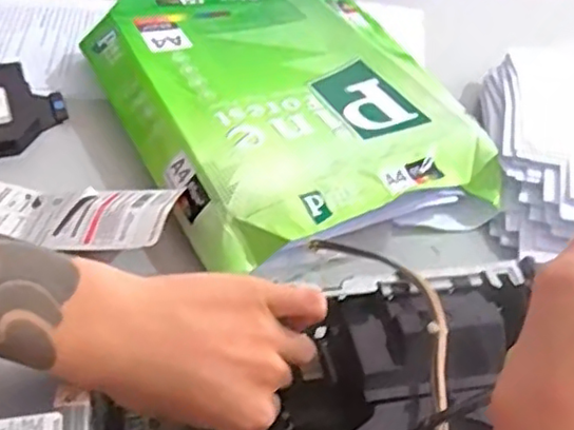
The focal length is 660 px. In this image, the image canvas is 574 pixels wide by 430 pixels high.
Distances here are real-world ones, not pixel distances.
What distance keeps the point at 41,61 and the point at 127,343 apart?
490 millimetres

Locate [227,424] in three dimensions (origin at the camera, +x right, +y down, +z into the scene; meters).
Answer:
(-0.028, 0.098, 0.303)

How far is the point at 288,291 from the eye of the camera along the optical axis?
0.330 m

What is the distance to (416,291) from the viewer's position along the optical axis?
368 millimetres

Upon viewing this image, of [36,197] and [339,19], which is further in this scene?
[339,19]

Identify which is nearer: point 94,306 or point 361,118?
point 94,306

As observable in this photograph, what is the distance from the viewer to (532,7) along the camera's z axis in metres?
0.849

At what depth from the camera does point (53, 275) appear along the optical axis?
11.05 inches

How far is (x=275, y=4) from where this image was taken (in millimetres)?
705

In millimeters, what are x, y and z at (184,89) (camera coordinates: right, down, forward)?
(-86, -105, 563)

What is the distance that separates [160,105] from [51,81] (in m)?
0.183

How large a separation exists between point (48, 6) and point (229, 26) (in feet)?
0.882

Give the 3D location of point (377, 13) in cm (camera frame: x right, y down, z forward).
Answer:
(11.2, -25.1, 84.4)

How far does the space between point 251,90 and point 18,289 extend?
0.335 m

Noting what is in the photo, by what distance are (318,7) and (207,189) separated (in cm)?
30.7

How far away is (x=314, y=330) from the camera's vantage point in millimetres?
392

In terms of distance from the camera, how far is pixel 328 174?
0.486m

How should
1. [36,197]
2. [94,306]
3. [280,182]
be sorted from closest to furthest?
[94,306] → [280,182] → [36,197]

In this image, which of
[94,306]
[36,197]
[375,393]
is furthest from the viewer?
[36,197]

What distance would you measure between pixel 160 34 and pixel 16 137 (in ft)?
0.538

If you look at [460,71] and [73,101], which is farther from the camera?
[460,71]

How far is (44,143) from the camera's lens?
593 mm

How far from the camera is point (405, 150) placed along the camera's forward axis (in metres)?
0.506
